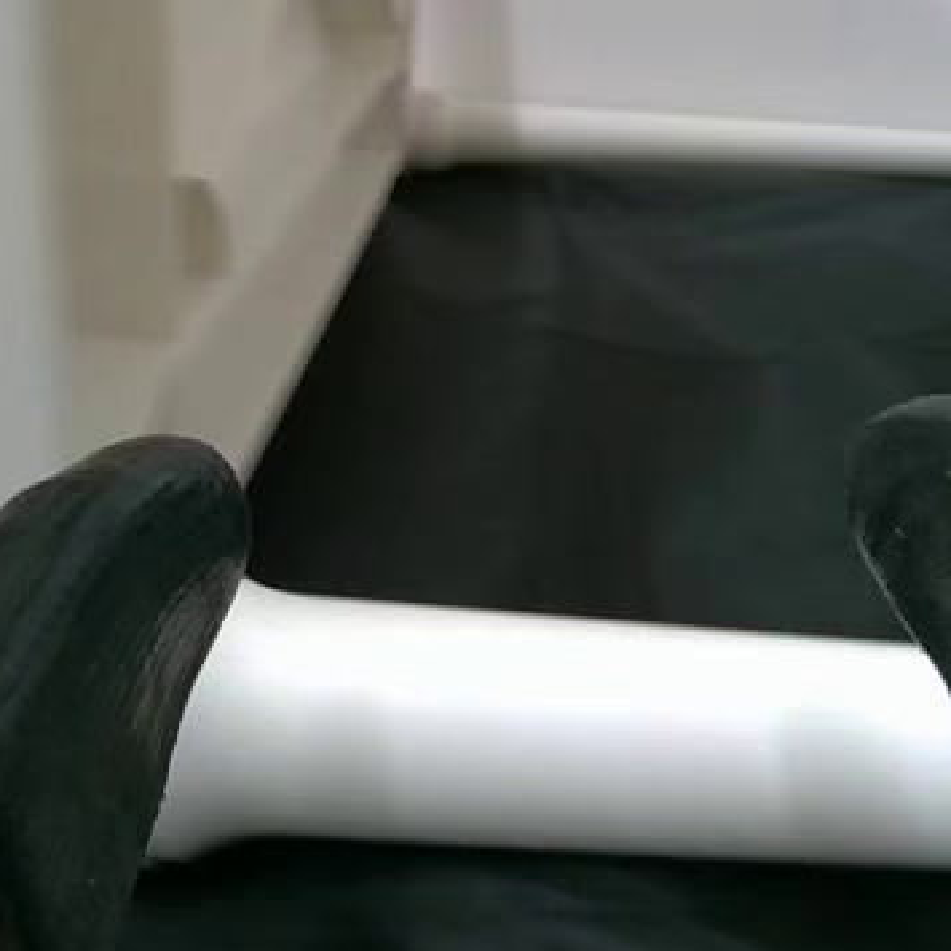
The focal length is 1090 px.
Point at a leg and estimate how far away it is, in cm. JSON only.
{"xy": [593, 724], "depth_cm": 17.0}
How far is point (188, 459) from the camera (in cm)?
9.0
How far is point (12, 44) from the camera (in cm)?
15.2
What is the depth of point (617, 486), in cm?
28.6
